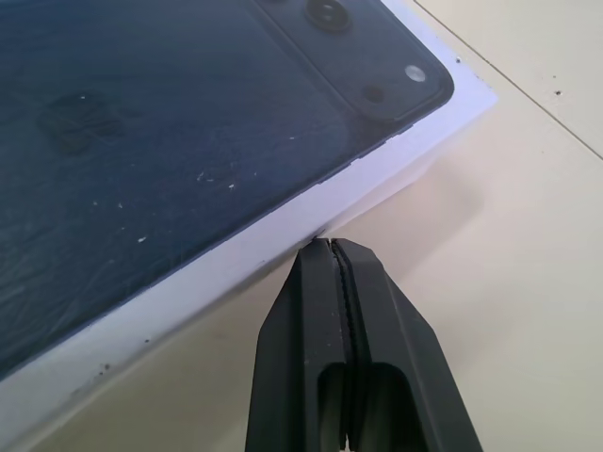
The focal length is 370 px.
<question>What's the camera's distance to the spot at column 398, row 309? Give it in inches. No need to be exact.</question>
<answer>approximately 3 in</answer>
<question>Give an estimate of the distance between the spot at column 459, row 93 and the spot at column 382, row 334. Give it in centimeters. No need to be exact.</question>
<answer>approximately 9 cm</answer>
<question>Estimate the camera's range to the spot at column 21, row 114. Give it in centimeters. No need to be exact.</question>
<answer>approximately 8 cm</answer>
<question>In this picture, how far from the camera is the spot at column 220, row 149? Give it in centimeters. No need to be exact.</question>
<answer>approximately 9 cm</answer>
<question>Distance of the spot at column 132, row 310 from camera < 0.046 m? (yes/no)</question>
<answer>no</answer>
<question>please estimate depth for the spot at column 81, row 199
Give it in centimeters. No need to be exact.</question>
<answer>approximately 8 cm</answer>
